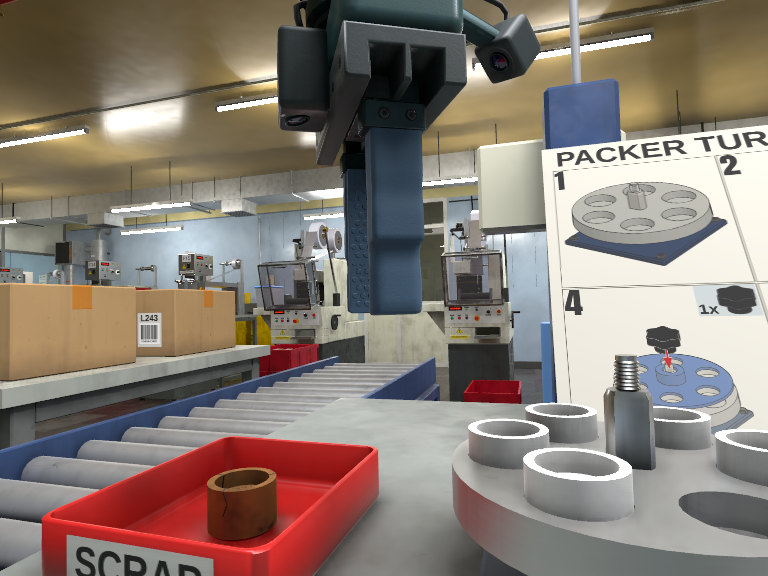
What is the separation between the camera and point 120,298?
103.4 centimetres

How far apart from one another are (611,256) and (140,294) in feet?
3.791

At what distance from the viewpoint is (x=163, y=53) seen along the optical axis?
3.514 metres

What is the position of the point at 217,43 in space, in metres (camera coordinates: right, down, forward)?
(-1.186, -1.742, 3.399)

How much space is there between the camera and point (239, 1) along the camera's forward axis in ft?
9.650

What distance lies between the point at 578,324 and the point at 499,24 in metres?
0.221

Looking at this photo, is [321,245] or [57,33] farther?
[321,245]

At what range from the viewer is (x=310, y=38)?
0.671 feet

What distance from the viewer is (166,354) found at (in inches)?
46.92

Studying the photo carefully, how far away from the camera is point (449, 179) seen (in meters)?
5.162

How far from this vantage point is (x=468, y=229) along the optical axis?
4.689 metres

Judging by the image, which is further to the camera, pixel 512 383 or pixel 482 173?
pixel 512 383

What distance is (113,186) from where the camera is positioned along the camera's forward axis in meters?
7.193

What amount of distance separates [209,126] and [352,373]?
427.5 cm

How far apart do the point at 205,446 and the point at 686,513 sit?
0.255m

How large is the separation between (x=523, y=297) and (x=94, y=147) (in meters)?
5.871

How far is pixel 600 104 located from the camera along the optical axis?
80.4 cm

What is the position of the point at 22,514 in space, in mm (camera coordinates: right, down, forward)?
(-417, 261, 550)

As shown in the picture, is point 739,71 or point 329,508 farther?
point 739,71

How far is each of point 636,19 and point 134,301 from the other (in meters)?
3.638

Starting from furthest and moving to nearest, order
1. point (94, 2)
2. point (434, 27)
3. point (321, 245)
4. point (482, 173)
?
point (321, 245) → point (94, 2) → point (482, 173) → point (434, 27)

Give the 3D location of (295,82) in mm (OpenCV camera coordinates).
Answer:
(-38, -87, 202)

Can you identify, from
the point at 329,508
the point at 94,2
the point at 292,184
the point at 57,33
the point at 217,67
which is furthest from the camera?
the point at 292,184
